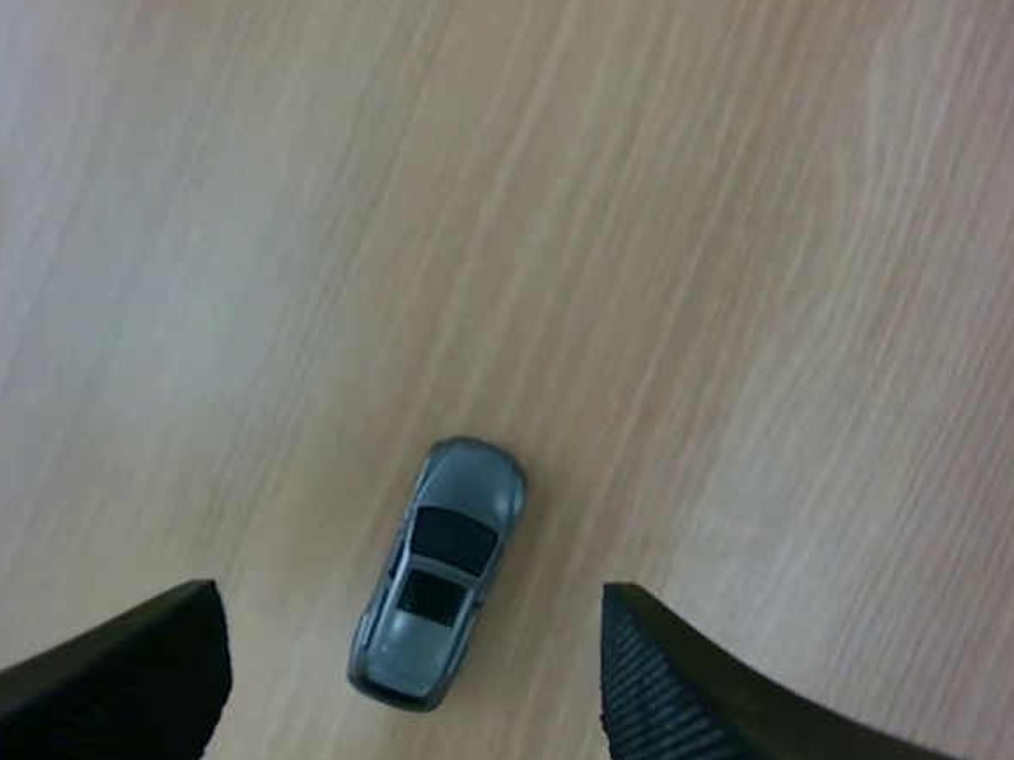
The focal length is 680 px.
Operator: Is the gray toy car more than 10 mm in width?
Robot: Yep
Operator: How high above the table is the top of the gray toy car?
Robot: 22 mm
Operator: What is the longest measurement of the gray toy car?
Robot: 66 mm
